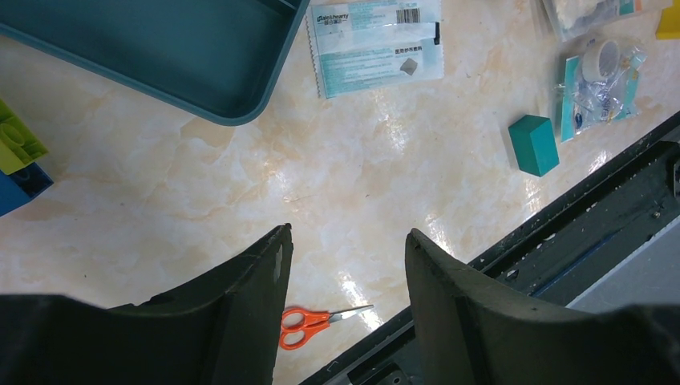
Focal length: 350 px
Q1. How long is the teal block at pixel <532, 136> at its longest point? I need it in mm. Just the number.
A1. 57

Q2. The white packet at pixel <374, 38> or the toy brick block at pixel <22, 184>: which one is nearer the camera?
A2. toy brick block

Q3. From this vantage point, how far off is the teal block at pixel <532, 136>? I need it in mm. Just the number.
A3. 301

